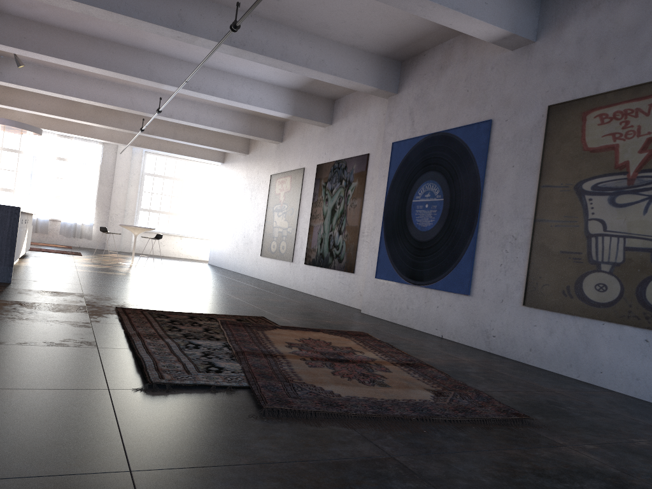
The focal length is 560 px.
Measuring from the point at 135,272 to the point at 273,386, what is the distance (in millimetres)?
8849

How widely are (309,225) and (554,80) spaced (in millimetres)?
6788

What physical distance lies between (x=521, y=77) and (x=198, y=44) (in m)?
4.28

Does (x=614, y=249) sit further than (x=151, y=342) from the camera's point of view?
Yes

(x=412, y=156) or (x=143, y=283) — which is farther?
(x=143, y=283)

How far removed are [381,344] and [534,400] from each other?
186cm

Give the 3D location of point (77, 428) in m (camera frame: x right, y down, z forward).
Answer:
(-1.15, 0.73, 2.38)

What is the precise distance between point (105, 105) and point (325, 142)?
4982mm

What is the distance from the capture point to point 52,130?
55.1 feet

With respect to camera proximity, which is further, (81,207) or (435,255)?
(81,207)

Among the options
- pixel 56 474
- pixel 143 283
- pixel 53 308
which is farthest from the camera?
pixel 143 283

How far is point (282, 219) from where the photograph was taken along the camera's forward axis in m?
13.4

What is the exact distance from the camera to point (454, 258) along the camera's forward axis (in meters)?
7.04

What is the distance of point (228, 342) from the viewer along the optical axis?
4700 millimetres

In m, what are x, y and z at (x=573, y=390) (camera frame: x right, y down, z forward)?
(1.84, 1.10, 4.65)

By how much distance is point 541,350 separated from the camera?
5645 millimetres

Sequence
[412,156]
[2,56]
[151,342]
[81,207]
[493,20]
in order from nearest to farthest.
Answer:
[151,342] < [493,20] < [412,156] < [2,56] < [81,207]

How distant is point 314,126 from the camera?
12.3 m

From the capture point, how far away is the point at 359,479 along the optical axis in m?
2.22

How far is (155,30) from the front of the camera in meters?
7.35

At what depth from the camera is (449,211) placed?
7224mm

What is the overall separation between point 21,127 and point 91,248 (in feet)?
28.9

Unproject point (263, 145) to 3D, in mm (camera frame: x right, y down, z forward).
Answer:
(-2349, -3034, 15364)
